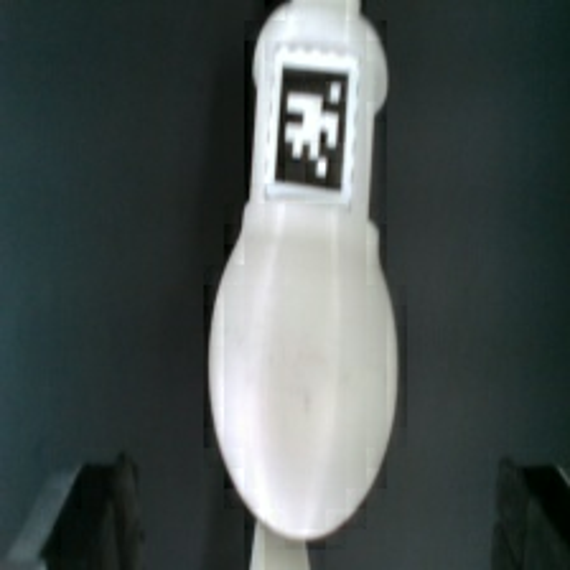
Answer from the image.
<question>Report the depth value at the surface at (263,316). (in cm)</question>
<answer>10.8</answer>
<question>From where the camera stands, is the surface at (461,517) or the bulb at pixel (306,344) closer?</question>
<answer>bulb at pixel (306,344)</answer>
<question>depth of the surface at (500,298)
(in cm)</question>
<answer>16.6</answer>
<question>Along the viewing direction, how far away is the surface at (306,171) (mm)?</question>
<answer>118</answer>
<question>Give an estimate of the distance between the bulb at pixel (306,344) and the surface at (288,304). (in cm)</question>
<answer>0.8</answer>
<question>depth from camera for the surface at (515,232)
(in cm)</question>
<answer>16.6</answer>
